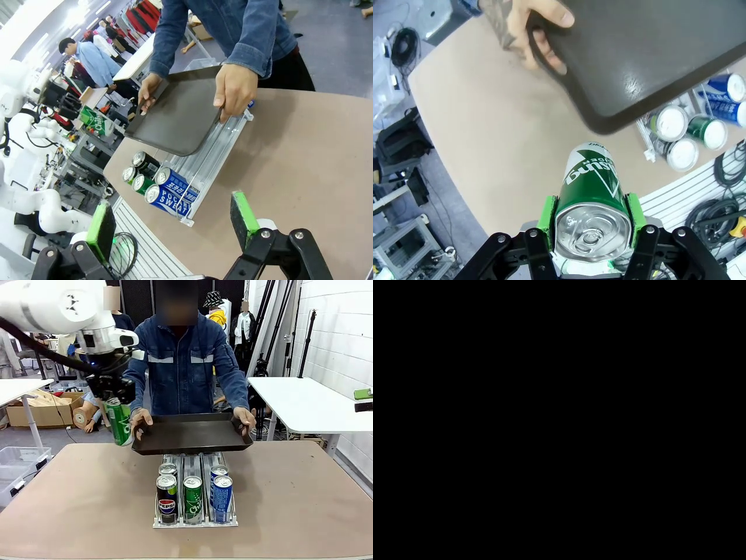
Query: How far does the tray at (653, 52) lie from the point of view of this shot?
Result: roughly 27.4 cm
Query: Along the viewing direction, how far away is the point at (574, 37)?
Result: roughly 28.5 cm
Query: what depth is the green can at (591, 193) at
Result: roughly 11.9 cm
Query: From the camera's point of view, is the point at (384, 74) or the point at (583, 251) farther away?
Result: the point at (384, 74)
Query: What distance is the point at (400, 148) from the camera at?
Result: roughly 125.5 cm
